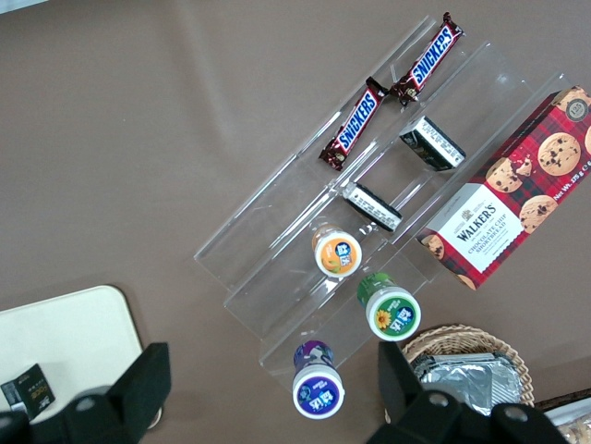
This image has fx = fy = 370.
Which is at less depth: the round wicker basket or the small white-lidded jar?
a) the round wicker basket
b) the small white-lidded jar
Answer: b
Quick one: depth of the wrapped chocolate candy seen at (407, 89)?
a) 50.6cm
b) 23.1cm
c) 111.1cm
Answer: a
